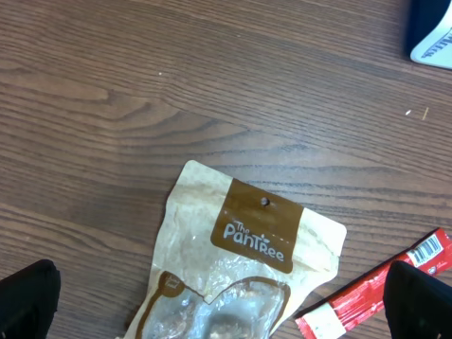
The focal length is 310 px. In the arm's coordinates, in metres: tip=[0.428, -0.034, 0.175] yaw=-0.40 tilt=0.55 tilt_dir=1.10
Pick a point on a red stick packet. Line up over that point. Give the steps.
Red stick packet: pixel (351, 306)
Where the gripper would land: (208, 228)
Gap right in the image ≈ 0.126 m
Gap up in the image ≈ -0.069 m
Image right, in the arm's axes = (cos(yaw), sin(yaw)) = (cos(-0.40), sin(-0.40)) = (0.921, -0.389)
Image up, in the arm's axes = (-sin(yaw), cos(yaw)) = (0.389, 0.921)
Move = gap right × image right + gap up × image up = 0.126 × (0.921, -0.389) + (-0.069) × (0.389, 0.921) = (0.089, -0.113) m
Goal = tip + move = (0.428, -0.034) + (0.089, -0.113) = (0.517, -0.147) m
Distance to move = √(0.089² + (-0.113)²) = 0.144 m
Lined up before the move (within 0.02 m)? 0.144 ≥ 0.02, so no
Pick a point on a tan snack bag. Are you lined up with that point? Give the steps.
Tan snack bag: pixel (247, 249)
Where the gripper would land: (208, 228)
Gap right in the image ≈ 0.032 m
Gap up in the image ≈ -0.016 m
Image right, in the arm's axes = (cos(yaw), sin(yaw)) = (cos(-0.40), sin(-0.40)) = (0.921, -0.389)
Image up, in the arm's axes = (-sin(yaw), cos(yaw)) = (0.389, 0.921)
Move = gap right × image right + gap up × image up = 0.032 × (0.921, -0.389) + (-0.016) × (0.389, 0.921) = (0.023, -0.027) m
Goal = tip + move = (0.428, -0.034) + (0.023, -0.027) = (0.451, -0.061) m
Distance to move = √(0.023² + (-0.027)²) = 0.035 m
Lined up (within 0.02 m)? 0.035 ≥ 0.02, so no
